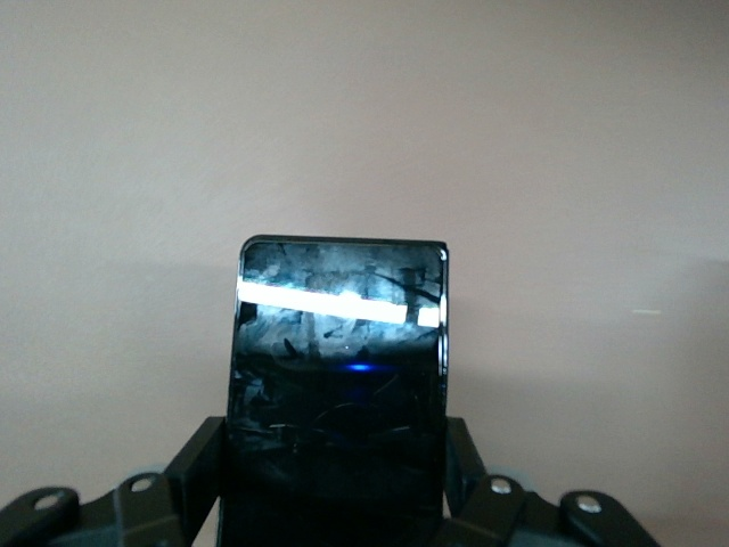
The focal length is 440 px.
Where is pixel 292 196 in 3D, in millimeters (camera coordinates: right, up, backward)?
(-41, 43, -239)

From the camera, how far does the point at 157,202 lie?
231 mm

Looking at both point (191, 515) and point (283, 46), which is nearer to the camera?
point (191, 515)

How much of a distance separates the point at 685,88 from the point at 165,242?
0.319 meters

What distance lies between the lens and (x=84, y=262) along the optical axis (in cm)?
22.5

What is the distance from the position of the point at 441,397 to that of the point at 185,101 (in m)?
0.203

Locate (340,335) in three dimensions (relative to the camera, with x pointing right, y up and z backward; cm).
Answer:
(-0.9, -2.1, -15.2)

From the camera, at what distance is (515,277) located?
0.249 m

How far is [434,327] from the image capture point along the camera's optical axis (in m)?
0.151

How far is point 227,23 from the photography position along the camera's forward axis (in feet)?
0.795

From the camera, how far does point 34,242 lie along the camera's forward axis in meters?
0.223

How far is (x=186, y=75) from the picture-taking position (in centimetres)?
23.8

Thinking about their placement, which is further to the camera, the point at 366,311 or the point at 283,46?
the point at 283,46

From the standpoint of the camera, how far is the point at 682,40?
0.890 ft

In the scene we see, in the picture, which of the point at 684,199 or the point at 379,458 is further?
the point at 684,199

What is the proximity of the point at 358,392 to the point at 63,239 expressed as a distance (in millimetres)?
181

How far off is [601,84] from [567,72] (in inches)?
0.89

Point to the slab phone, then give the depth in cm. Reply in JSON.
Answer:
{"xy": [337, 377], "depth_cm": 15.0}
